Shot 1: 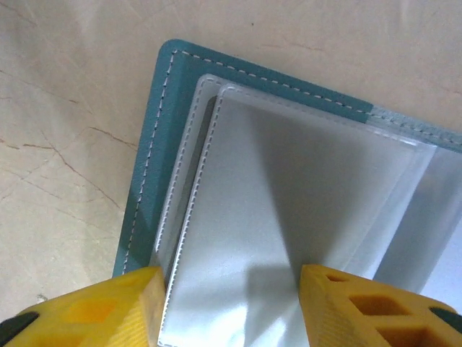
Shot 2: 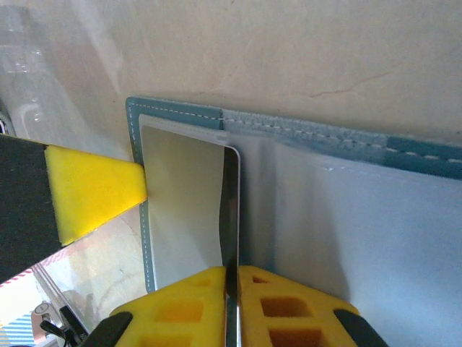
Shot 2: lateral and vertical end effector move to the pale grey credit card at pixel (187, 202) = 1.7cm to the left; 1.5cm up.
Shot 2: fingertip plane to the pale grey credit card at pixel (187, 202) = 2.5cm.
